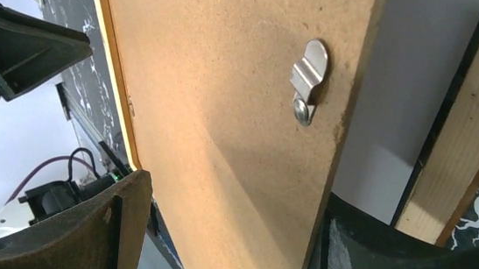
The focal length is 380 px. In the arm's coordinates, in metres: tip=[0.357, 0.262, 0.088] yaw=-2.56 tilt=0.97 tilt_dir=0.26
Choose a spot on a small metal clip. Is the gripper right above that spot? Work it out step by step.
Small metal clip: at (310, 67)
Where the gripper would land: (339, 120)
Offset right in the picture ≈ 0.039 m, ignoring height (the point only appears left of the landing spot because of the viewpoint)
Offset up in the picture ≈ 0.062 m
Picture right, in the arm's axes = (cos(yaw), sin(yaw)) = (cos(-2.56), sin(-2.56)) = (-0.836, -0.549)
Picture up, in the arm's axes = (-sin(yaw), cos(yaw)) = (0.549, -0.836)
Move = offset right × picture right + offset up × picture up = 0.039 × (-0.836, -0.549) + 0.062 × (0.549, -0.836) = (0.001, -0.073) m
Goal = tip + move = (0.357, 0.262) + (0.001, -0.073) = (0.358, 0.189) m
Length of the move = √(0.001² + (-0.073)²) = 0.073 m
Lined up (within 0.02 m)? 0.073 ≥ 0.02, so no
